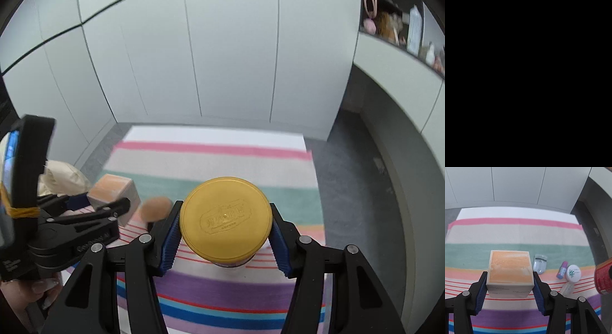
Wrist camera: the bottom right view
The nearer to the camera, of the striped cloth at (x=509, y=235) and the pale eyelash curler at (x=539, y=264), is the pale eyelash curler.
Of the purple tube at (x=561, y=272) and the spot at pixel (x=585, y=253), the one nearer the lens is the purple tube at (x=561, y=272).
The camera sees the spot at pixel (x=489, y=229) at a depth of 0.316 metres.
